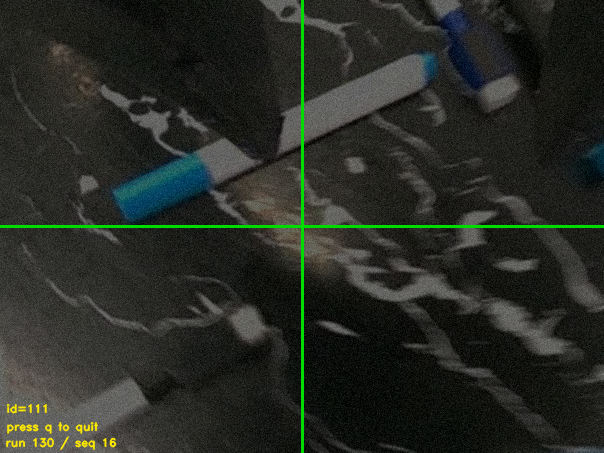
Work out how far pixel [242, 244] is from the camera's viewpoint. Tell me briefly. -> About 24.8 cm.
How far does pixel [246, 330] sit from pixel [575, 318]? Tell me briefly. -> Around 11.7 cm.
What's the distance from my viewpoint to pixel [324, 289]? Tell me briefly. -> Close to 24.6 cm.
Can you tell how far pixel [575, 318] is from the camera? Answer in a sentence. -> I'd say 25.0 cm.
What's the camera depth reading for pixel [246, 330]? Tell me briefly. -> Looks like 22.8 cm.
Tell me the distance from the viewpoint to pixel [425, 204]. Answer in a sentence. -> The depth is 25.8 cm.
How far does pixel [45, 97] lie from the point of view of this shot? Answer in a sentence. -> I'd say 25.9 cm.
